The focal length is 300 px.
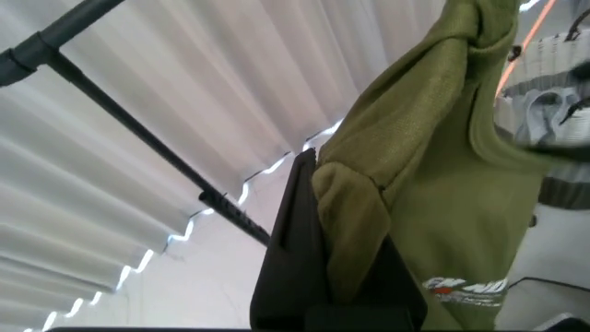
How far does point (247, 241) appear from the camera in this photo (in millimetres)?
1489

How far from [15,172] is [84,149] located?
0.795ft

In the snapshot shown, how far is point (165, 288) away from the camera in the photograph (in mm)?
1551

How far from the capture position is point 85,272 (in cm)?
155.8

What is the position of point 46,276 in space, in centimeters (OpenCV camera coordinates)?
(-121.3, 52.7, 145.2)

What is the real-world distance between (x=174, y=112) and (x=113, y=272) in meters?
1.028

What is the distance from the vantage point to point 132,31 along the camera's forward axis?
1.039 metres

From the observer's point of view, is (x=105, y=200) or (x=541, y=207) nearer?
(x=541, y=207)

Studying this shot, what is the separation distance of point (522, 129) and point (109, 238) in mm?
1762

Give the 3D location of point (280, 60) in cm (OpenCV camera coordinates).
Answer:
(-5.9, -47.3, 131.5)

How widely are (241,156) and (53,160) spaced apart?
2.628ft

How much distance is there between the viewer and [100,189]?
132.8 centimetres

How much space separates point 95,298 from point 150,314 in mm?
464

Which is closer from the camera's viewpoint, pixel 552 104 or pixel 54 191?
pixel 552 104

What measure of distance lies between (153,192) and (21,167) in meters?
0.527

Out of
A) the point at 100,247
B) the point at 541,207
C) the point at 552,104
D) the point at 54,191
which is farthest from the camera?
the point at 100,247

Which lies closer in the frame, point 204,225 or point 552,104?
point 552,104

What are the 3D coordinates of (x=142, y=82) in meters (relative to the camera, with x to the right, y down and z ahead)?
(-0.595, -0.336, 1.167)

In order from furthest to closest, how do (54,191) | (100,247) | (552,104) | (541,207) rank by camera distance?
(100,247)
(54,191)
(541,207)
(552,104)

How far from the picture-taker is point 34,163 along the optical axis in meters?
1.169

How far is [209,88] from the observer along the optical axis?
128.5cm

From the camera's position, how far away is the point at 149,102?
4.018 ft

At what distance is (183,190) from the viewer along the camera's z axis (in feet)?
5.239
